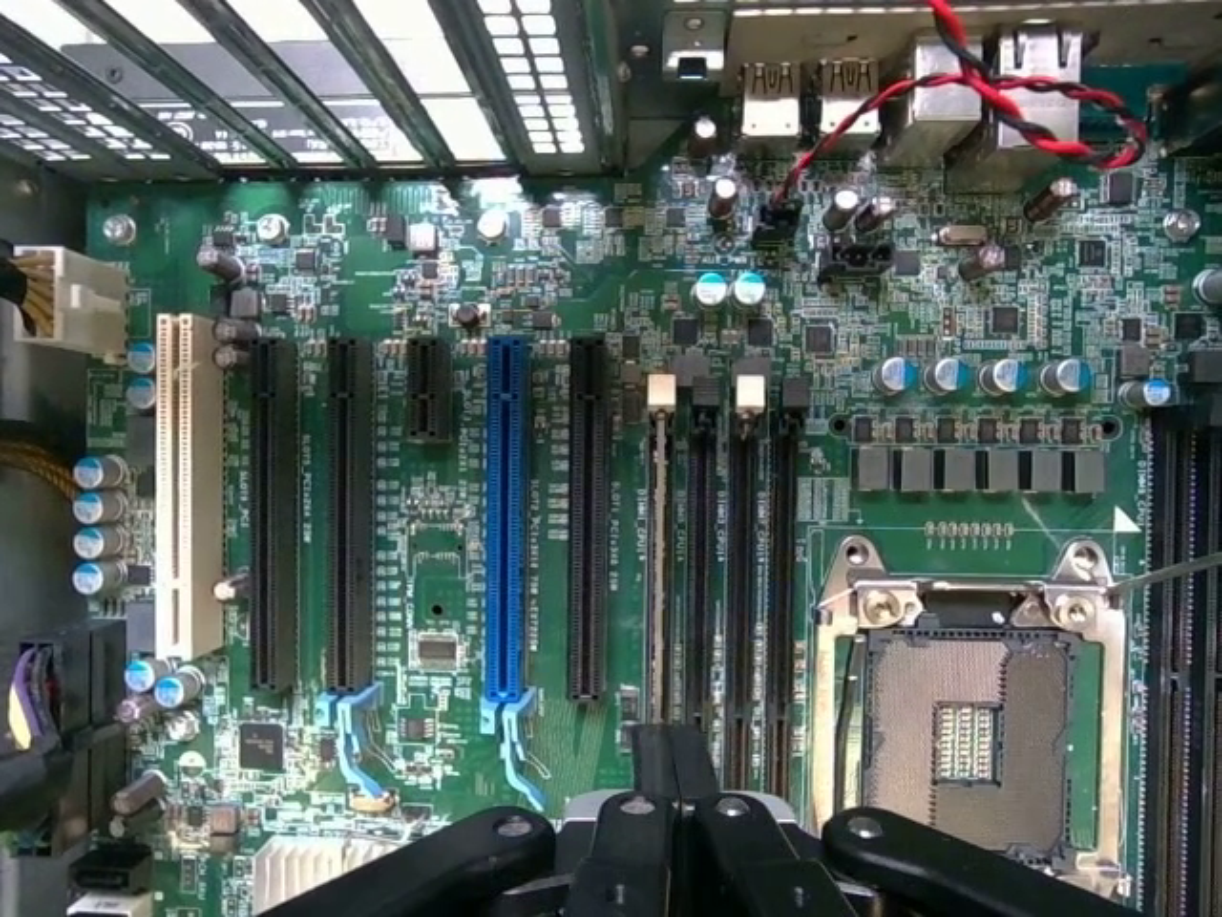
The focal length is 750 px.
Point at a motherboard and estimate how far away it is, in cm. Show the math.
Pixel: (520, 472)
Edge pixels: (90, 541), (1163, 527)
Size in pixels = sqrt((1163 - 90)^2 + (541 - 527)^2) = 1073 px
Real size: about 27.1 cm
Depth = focal length * real size / size in pixels = 750 * 27.1 / 1073 = 18.9 cm
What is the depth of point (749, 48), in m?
0.166
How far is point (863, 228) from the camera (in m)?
0.186
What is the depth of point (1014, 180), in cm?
17.7
